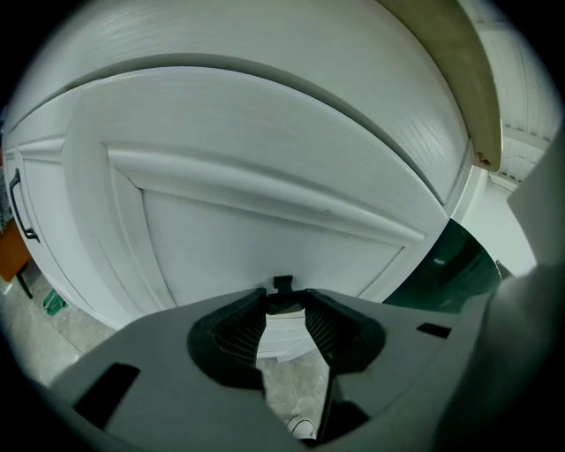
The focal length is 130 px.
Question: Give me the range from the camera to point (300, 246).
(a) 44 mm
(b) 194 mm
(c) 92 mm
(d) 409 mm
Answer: c

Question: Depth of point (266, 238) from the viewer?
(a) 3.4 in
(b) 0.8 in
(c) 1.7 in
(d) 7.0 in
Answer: a

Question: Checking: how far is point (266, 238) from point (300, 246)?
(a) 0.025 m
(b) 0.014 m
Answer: a

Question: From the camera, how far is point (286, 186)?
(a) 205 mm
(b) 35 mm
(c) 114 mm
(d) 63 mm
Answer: d

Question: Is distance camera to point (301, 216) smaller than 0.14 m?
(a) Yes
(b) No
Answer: a

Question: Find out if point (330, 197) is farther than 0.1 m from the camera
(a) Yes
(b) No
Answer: b

